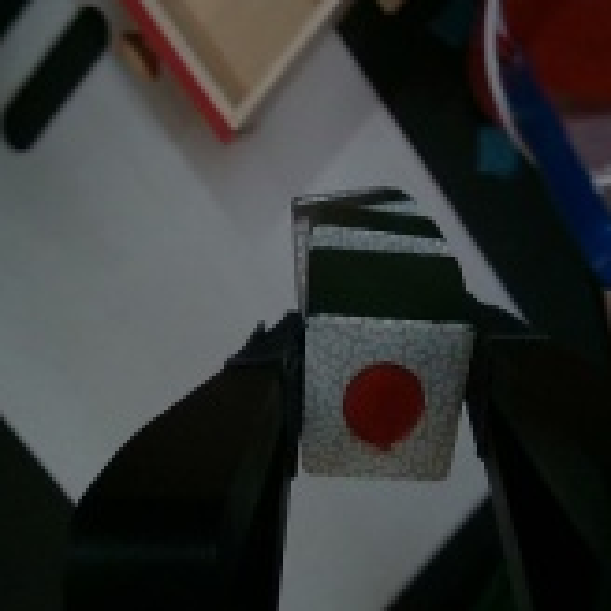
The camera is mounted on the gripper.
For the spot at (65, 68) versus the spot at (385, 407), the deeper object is the spot at (65, 68).
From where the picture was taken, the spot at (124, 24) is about 34.0 centimeters away.
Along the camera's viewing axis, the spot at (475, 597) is 37.2 centimeters out.
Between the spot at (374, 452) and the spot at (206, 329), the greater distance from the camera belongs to the spot at (206, 329).
